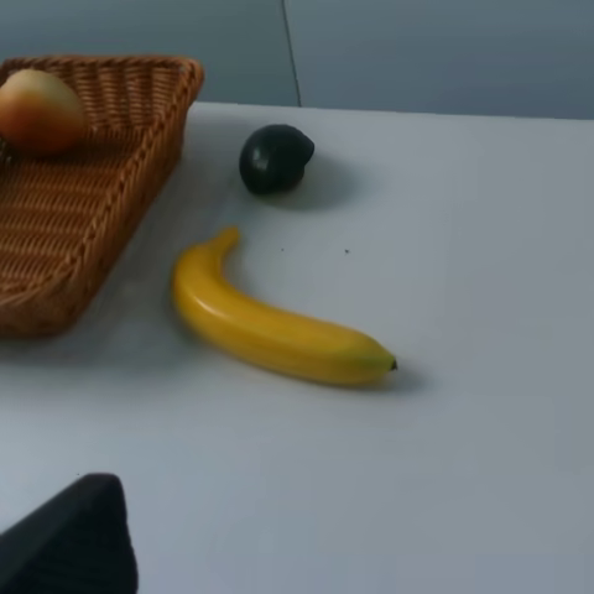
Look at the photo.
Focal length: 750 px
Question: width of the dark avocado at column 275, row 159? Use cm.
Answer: 4.8cm

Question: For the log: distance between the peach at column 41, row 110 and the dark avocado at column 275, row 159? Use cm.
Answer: 19.0cm

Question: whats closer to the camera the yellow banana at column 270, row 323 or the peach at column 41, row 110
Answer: The yellow banana

